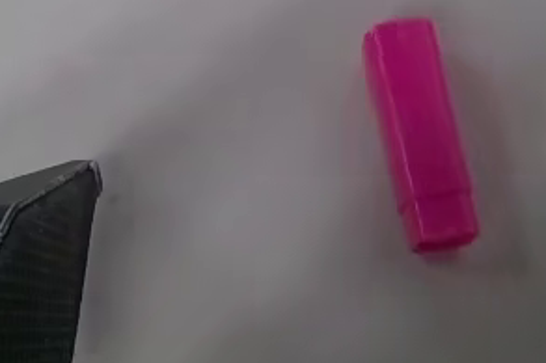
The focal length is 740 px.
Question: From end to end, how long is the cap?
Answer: 3.3 cm

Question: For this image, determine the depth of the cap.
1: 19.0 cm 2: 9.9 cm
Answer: 2: 9.9 cm

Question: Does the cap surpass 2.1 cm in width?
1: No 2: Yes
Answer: 1: No

